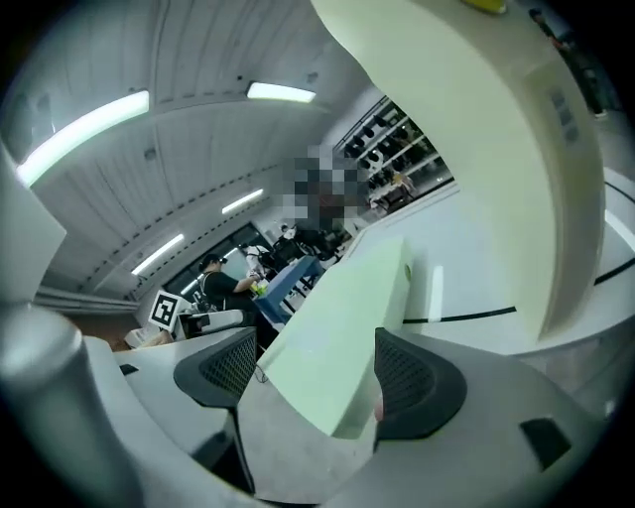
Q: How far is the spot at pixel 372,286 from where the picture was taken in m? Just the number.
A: 0.227
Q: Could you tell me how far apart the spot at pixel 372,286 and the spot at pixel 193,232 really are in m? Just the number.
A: 4.380
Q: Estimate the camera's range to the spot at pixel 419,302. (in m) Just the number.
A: 0.204
